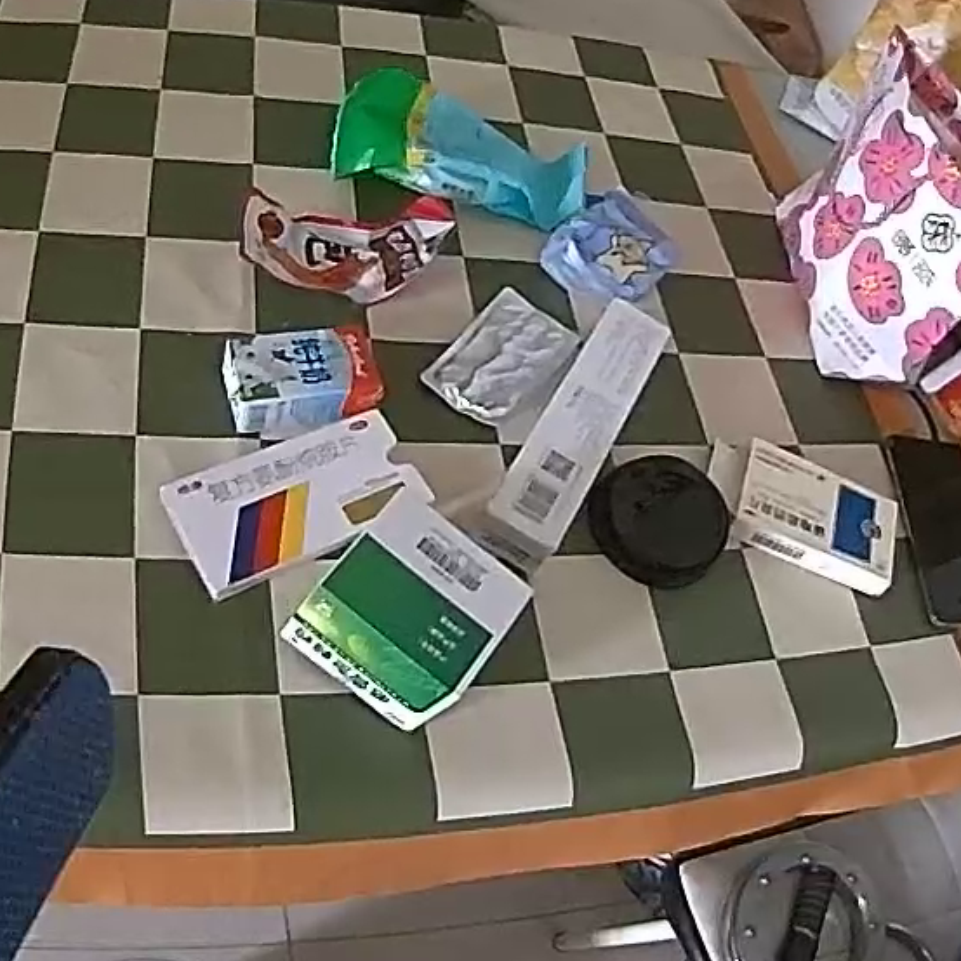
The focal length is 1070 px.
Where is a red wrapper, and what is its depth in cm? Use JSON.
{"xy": [343, 247], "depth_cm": 71.8}
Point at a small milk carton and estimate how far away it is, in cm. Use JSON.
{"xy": [294, 377], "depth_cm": 61.5}
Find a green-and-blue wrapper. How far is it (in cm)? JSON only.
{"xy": [456, 157], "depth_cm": 76.9}
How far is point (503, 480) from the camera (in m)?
0.655
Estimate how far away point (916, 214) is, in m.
0.721
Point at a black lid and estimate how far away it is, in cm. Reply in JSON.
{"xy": [659, 522], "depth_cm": 65.0}
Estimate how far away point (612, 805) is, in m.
0.548
